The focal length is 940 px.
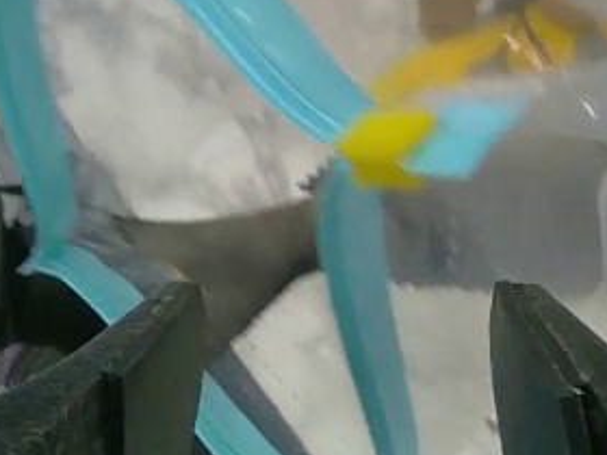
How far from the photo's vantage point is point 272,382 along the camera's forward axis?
464 mm

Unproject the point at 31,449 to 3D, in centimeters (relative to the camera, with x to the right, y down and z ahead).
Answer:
(-2.3, 1.9, 8.5)

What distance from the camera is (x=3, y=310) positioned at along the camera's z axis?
468mm

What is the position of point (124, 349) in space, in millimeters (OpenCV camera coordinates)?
(-21, 14, 114)

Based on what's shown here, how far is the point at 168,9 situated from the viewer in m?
0.565

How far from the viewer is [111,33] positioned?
1.970 feet

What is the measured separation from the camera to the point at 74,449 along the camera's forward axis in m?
0.090

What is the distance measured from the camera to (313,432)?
0.440 m

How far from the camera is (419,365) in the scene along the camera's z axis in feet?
1.333

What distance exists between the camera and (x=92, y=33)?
24.23 inches

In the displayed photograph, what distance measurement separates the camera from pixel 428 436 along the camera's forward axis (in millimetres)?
399

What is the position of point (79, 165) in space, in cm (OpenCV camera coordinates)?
(-13.7, -3.9, 59.5)
